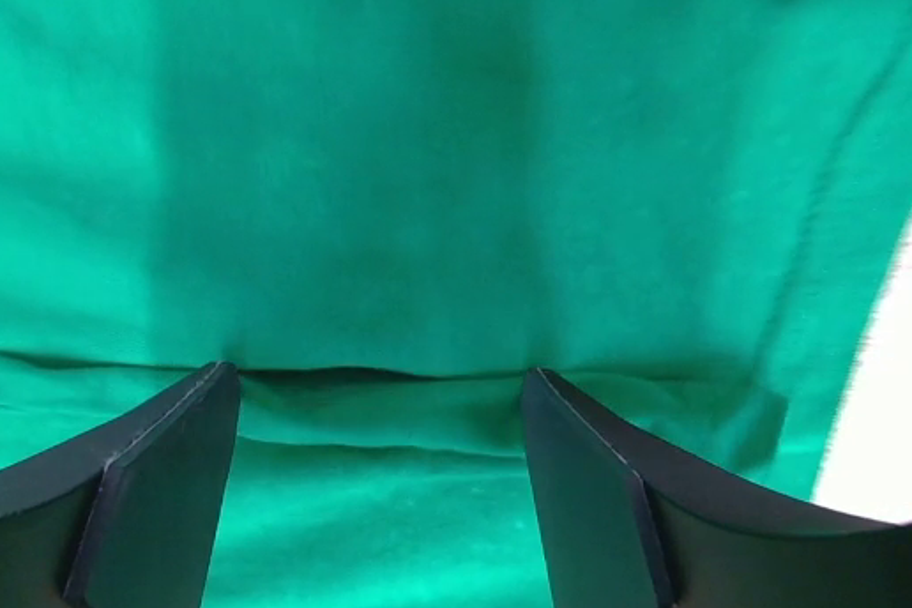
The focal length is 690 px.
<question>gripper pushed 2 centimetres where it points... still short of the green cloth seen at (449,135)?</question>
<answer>yes</answer>
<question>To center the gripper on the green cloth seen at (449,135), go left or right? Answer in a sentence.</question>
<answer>The green cloth seen at (449,135) lies to the gripper's right.</answer>
